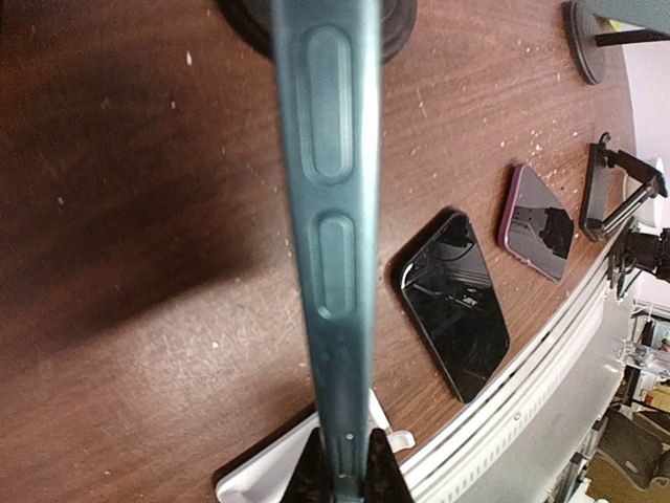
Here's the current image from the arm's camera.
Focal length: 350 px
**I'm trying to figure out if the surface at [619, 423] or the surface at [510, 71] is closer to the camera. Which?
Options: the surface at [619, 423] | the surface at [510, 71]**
the surface at [510, 71]

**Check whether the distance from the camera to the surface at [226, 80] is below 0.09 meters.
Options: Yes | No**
No

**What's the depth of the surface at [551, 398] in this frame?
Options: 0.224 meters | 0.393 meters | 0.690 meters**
0.393 meters

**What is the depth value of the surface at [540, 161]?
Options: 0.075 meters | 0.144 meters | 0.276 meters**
0.276 meters

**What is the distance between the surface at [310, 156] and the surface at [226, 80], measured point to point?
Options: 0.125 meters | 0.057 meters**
0.125 meters

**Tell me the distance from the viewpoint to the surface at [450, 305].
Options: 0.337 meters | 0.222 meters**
0.222 meters

